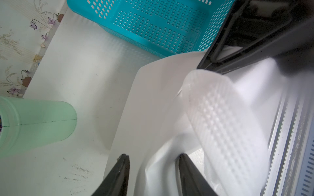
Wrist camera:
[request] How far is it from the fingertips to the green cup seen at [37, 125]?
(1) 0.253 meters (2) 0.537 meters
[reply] (1) 0.253 meters
